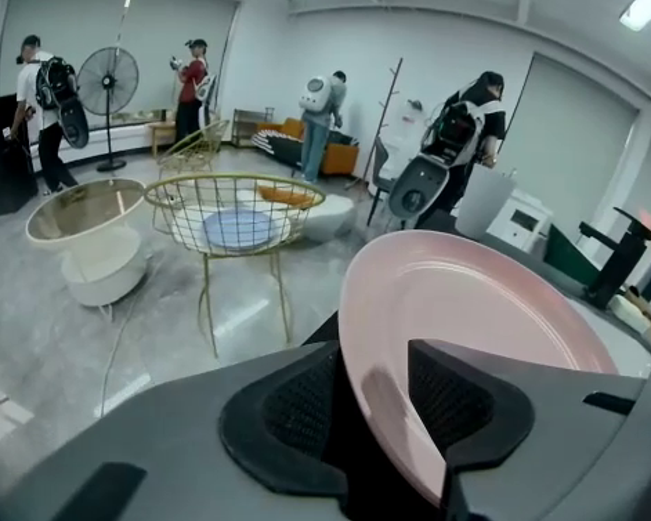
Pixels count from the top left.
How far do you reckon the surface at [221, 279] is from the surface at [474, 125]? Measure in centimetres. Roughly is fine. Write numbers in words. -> One hundred sixty-eight centimetres.
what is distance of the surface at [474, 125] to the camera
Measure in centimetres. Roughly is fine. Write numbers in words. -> Eighty-five centimetres.
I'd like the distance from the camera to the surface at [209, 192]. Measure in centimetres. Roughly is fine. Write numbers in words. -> One hundred eighty-five centimetres.
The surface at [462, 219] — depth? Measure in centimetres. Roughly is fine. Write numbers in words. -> Thirty centimetres.
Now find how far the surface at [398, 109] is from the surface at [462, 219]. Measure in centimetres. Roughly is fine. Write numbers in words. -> Two hundred sixty-seven centimetres.
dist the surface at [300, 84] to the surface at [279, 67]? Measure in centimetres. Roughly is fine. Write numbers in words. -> Sixty-nine centimetres.
